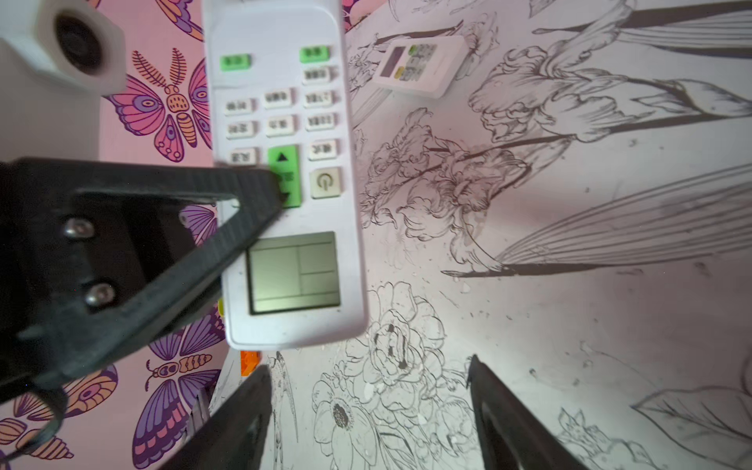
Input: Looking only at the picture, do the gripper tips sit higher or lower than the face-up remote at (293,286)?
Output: lower
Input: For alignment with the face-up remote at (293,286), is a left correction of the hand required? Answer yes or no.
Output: yes
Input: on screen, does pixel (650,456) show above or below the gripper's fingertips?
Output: below
